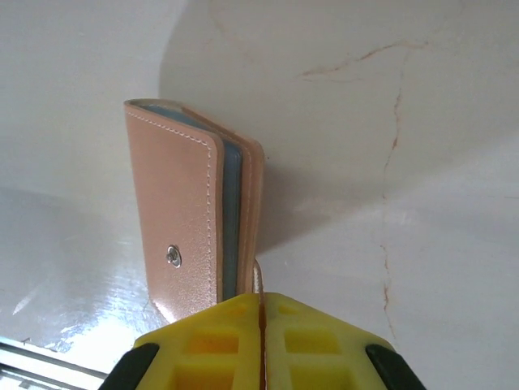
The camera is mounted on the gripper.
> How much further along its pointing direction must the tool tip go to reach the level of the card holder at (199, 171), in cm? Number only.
2.1
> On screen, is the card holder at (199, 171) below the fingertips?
no
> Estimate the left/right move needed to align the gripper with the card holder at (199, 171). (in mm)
19 left
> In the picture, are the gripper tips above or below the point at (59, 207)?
below
